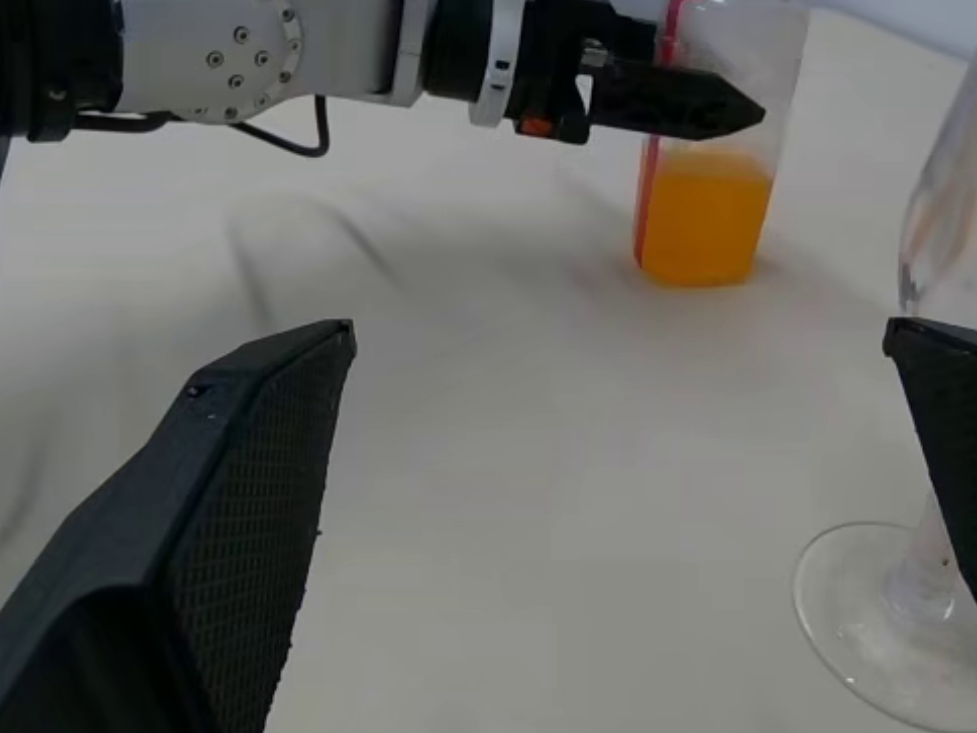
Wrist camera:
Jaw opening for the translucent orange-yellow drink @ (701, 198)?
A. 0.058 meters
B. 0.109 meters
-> A
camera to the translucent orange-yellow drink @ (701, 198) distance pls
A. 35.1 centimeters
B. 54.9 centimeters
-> A
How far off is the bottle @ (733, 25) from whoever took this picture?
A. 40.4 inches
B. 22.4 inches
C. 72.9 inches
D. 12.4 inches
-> D
